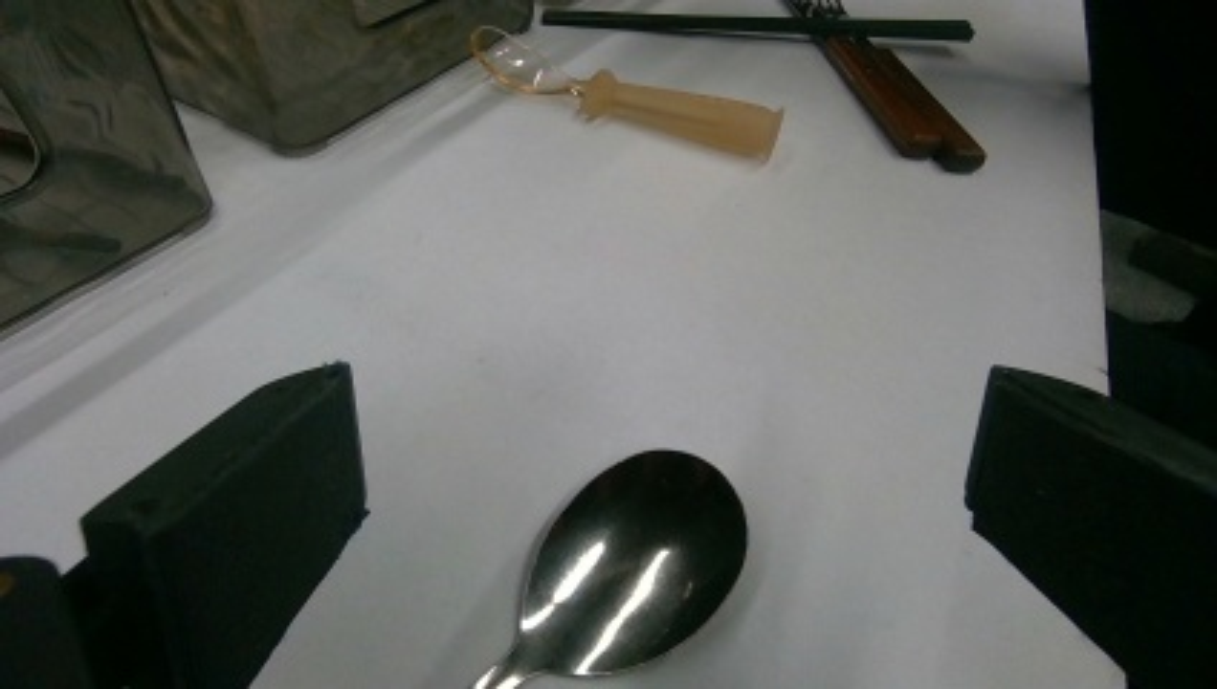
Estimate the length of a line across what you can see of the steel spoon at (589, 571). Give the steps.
Real span ≈ 3.4 cm
Edges: (546, 528), (668, 649)
Apparent span = √((668 − 546)² + (649 − 528)²) = 172 px
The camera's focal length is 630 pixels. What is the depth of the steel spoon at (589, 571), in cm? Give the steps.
Depth = focal length × real span / apparent span = 630 × 3.4 / 172 = 12.5 cm
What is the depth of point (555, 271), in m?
0.195
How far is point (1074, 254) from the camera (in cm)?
24.2
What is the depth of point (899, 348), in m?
0.195
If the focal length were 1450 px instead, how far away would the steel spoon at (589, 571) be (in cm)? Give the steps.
Depth = focal length × real span / apparent span = 1450 × 3.4 / 172 = 28.7 cm
